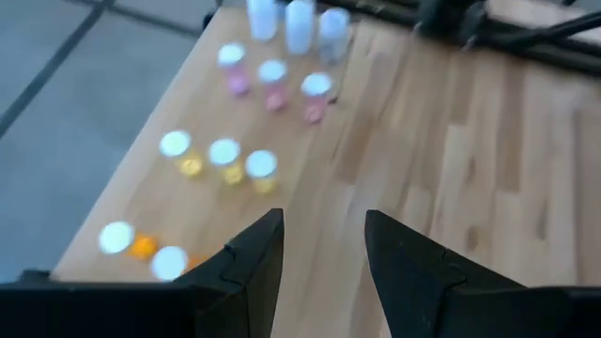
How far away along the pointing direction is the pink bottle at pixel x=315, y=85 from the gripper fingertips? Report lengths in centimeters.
Still 23.0 centimeters.
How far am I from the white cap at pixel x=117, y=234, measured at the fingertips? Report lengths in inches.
My estimate: 8.5 inches.
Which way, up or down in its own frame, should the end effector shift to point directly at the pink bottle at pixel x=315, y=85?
It's up in the gripper's frame.
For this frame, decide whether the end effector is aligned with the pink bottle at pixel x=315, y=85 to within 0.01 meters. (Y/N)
N
